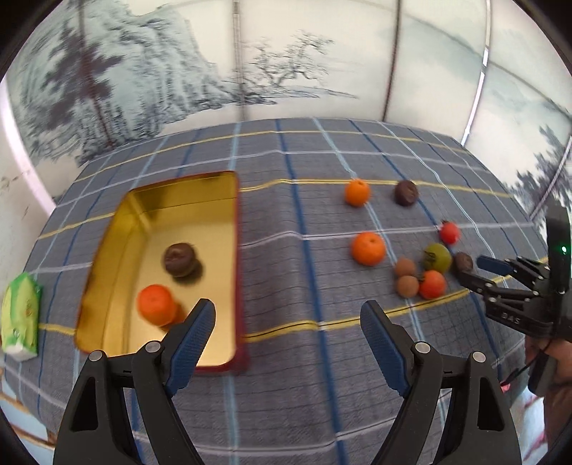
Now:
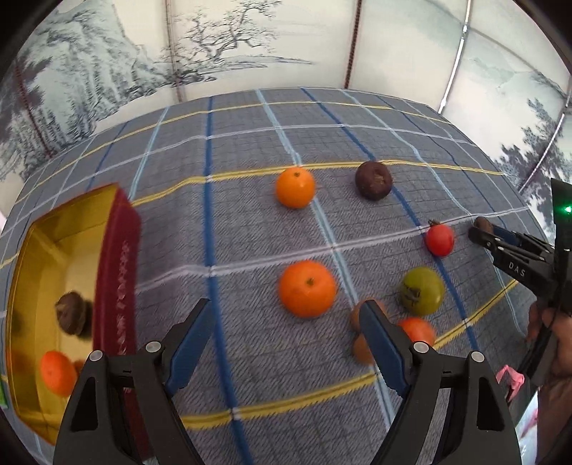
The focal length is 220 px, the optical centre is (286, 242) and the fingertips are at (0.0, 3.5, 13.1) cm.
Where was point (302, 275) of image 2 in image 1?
[367, 237]
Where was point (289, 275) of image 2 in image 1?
[358, 237]
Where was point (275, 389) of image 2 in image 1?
[349, 309]
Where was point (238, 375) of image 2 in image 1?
[325, 299]
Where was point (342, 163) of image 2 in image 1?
[384, 181]
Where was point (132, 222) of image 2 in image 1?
[238, 203]
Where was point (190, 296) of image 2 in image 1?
[296, 248]
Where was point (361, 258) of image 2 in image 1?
[398, 238]
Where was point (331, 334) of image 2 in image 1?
[382, 279]
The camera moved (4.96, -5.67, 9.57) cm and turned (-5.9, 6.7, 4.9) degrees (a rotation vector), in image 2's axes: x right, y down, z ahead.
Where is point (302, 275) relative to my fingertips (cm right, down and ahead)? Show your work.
Match in image 1: (367, 237)
Lens distortion: small
Corrected for the turn = (367, 237) rotated by (5.9, -6.7, -4.9) degrees = (338, 209)
Parallax in y = 209 − 275 = -66 px
Pixels from centre = 209 − 242 = -33 px
Depth = (focal length × move down − pixels from centre × move ahead) ÷ parallax = (220 × (-5.67) − (-33) × 9.57) ÷ (-66) = (-1247.4 − (-315.81)) ÷ (-66) = -931.59 ÷ (-66) = 14.1 cm
Right of the camera = (x − centre x) × depth ÷ focal length = (302 − 286) × 14.1 ÷ 220 = 1.0 cm
Down from the camera = (y − centre y) × depth ÷ focal length = (275 − 242) × 14.1 ÷ 220 = 2.1 cm
From the fingertips = (right, down, depth) − fingertips = (1.0, 2.1, 14.1) − (0.0, 3.5, 13.1) = (1.0, -1.4, 1.0) cm
Would closing now pinch that exact spot? maybe
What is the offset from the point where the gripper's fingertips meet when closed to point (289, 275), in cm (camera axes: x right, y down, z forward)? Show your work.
Match in image 1: (358, 237)
Lens distortion: small
Corrected for the turn = (358, 237) rotated by (5.9, -6.7, -4.9) degrees = (329, 210)
Parallax in y = 210 − 275 = -65 px
Pixels from centre = 210 − 242 = -32 px
Depth = (focal length × move down − pixels from centre × move ahead) ÷ parallax = (220 × (-5.67) − (-32) × 9.57) ÷ (-65) = (-1247.4 − (-306.24)) ÷ (-65) = -941.16 ÷ (-65) = 14.5 cm
Right of the camera = (x − centre x) × depth ÷ focal length = (289 − 286) × 14.5 ÷ 220 = 0.2 cm
Down from the camera = (y − centre y) × depth ÷ focal length = (275 − 242) × 14.5 ÷ 220 = 2.2 cm
From the fingertips = (right, down, depth) − fingertips = (0.2, 2.2, 14.5) − (0.0, 3.5, 13.1) = (0.2, -1.3, 1.4) cm
Would closing now pinch that exact spot? no
